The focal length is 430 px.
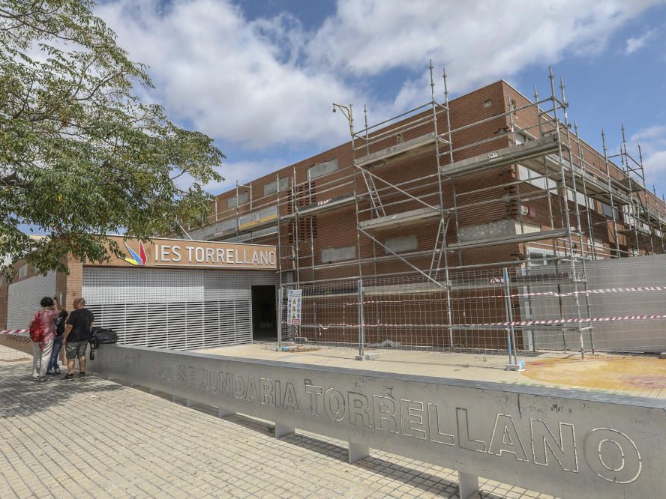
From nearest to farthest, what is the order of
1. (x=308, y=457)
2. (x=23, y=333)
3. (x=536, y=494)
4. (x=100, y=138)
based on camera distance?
(x=536, y=494) → (x=308, y=457) → (x=100, y=138) → (x=23, y=333)

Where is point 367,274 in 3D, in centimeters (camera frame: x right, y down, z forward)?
(131, 96, 1629)

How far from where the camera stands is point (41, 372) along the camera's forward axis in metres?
9.87

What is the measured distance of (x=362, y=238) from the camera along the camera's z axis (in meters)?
16.5

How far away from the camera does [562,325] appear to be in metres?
11.0

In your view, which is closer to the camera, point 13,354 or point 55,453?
point 55,453

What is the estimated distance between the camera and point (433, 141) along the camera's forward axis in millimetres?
13954

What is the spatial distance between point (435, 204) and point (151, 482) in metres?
12.3

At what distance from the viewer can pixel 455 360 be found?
11.1 metres

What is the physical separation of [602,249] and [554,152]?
762 cm

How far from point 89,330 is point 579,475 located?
1006 centimetres

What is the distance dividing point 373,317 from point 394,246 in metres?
2.74

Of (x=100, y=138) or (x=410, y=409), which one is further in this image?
(x=100, y=138)

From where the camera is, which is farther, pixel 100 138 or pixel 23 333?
pixel 23 333

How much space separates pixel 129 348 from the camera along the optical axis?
348 inches

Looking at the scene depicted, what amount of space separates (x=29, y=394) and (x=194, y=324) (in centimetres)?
809

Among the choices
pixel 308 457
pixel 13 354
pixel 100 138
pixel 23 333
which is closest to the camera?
pixel 308 457

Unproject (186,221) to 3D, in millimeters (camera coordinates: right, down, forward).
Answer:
(-3603, -695, 10594)

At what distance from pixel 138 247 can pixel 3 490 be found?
1146 cm

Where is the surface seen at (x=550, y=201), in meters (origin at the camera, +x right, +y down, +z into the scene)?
(7.03, -1.54, 13.60)

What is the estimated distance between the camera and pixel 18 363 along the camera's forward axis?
44.2ft

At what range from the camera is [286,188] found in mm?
20273

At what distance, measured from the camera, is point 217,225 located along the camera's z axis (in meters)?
24.3
